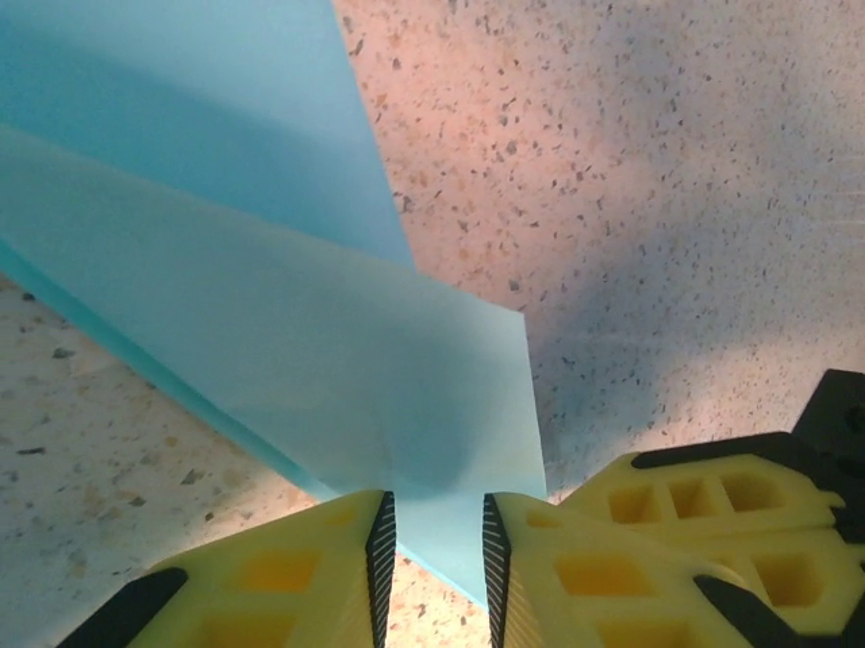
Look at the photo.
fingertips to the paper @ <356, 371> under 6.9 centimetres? Yes.
